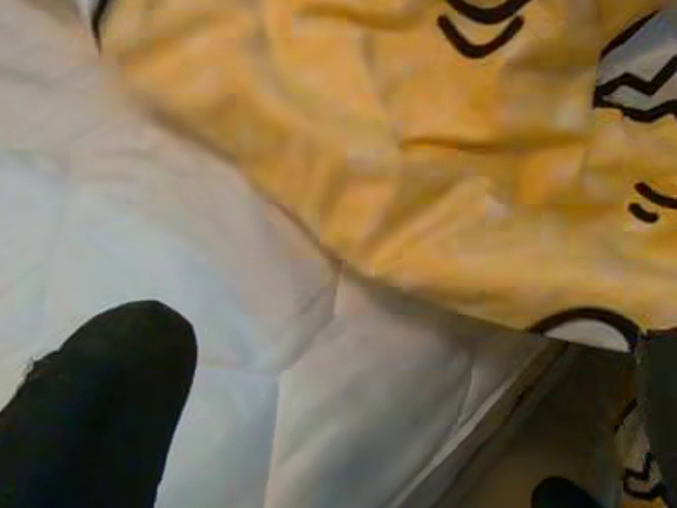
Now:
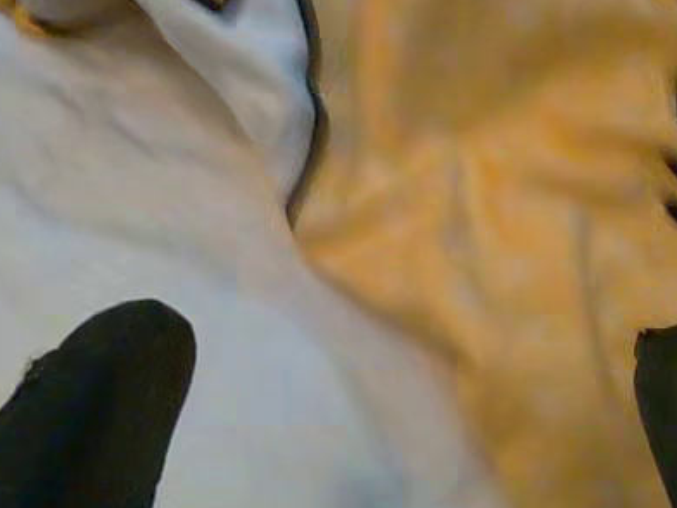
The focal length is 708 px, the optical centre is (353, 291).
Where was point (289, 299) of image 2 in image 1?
[120, 192]
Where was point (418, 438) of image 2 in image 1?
[255, 299]
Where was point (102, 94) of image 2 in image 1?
out of view
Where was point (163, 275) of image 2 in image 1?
out of view
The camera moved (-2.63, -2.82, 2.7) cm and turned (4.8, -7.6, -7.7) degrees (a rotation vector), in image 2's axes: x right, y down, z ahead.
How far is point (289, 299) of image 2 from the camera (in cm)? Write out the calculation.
Match in image 1: (120, 192)
Lens distortion: small
Corrected for the turn = (120, 192) rotated by (-4.8, 7.6, 7.7) degrees = (232, 231)
Parallax in y = 231 - 299 = -68 px
Pixels from centre = 231 - 291 = -60 px
Depth = (focal length * move down - pixels from centre * move ahead) / parallax = (708 * (-2.82) - (-60) * 2.7) / (-68) = (-1996.56 - (-162)) / (-68) = -1834.56 / (-68) = 27.0 cm
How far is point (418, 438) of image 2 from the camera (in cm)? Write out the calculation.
Match in image 1: (255, 299)
Lens distortion: small
Corrected for the turn = (255, 299) rotated by (-4.8, 7.6, 7.7) degrees = (345, 351)
Parallax in y = 351 - 438 = -87 px
Pixels from centre = 351 - 291 = 60 px
Depth = (focal length * move down - pixels from centre * move ahead) / parallax = (708 * (-2.82) - 60 * 2.7) / (-87) = (-1996.56 - 162) / (-87) = -2158.56 / (-87) = 24.8 cm
